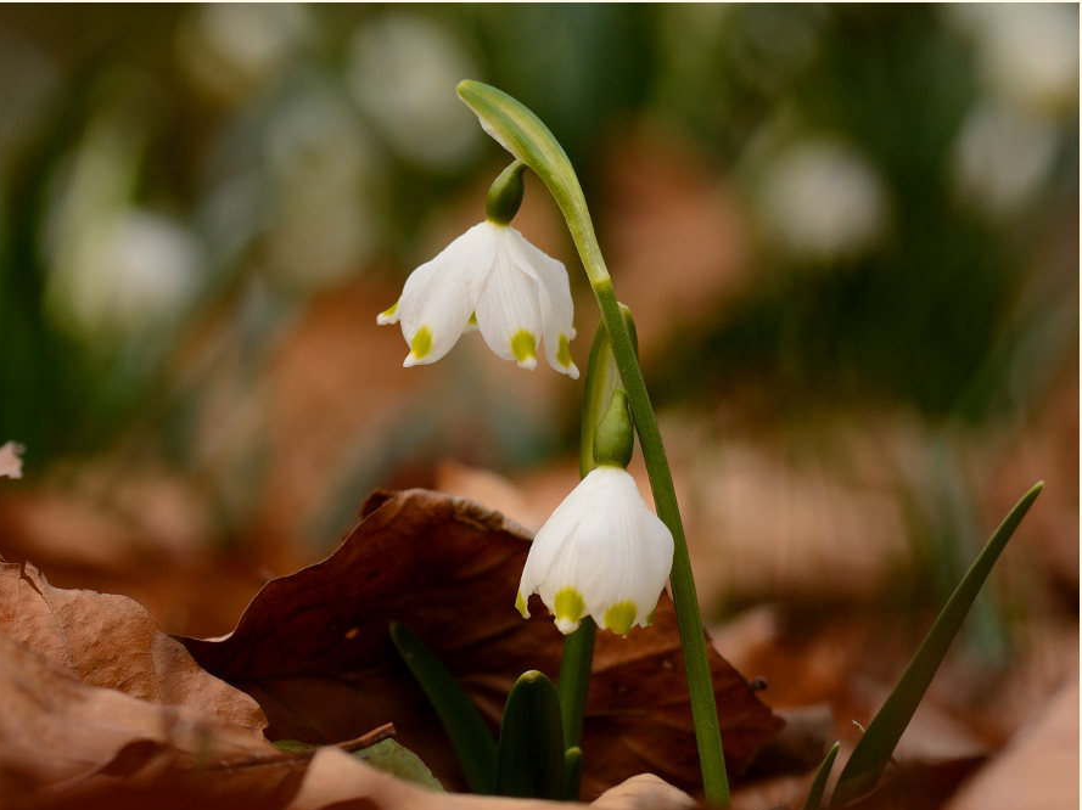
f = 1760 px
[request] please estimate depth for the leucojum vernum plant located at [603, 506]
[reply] 0.225 m.
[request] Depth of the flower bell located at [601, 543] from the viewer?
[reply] 0.222 m.
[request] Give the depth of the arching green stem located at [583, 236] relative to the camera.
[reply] 0.235 m.
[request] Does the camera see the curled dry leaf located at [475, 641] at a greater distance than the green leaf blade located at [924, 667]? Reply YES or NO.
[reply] YES.
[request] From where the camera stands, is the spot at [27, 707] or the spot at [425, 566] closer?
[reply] The spot at [27, 707].
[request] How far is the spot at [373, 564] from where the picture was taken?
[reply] 0.251 m.
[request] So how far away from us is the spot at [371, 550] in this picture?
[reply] 0.249 m.
